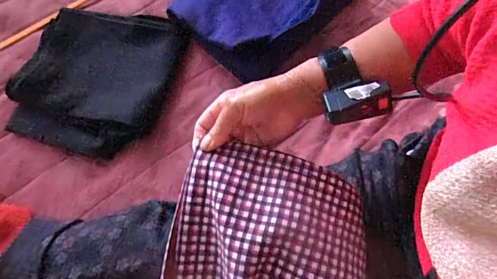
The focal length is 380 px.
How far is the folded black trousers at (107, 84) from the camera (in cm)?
66.7
